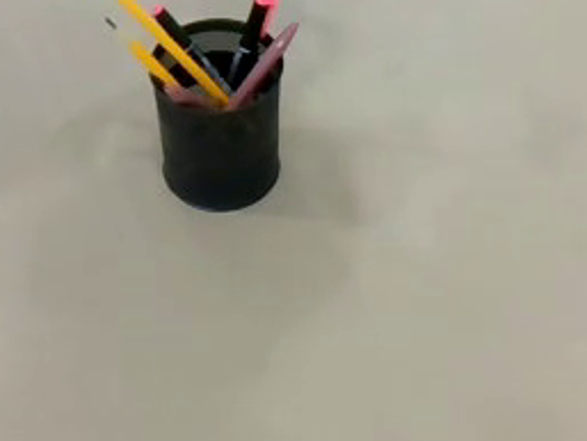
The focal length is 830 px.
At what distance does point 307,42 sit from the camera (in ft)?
2.166

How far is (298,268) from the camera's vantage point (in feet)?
1.772

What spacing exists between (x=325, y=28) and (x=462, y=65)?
11.5cm

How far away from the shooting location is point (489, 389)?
49.7cm

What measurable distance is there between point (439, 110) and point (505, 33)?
117mm

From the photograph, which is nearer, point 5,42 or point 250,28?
point 250,28

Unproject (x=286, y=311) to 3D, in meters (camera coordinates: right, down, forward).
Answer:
(-0.004, 0.057, 0.520)

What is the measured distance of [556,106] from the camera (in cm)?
63.6

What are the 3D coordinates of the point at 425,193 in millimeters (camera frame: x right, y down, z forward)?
(94, -20, 580)

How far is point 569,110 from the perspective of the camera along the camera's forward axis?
63.4 centimetres

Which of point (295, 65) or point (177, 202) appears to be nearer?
point (177, 202)

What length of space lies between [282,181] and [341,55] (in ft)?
0.442

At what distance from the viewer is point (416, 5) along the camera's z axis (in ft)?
2.279

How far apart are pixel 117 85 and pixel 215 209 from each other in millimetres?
144

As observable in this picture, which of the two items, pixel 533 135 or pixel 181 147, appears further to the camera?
pixel 533 135

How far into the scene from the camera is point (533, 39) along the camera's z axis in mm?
678

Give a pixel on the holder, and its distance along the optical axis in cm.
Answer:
(220, 151), 51.3 cm

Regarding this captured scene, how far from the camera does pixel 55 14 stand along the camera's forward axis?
67.1 cm
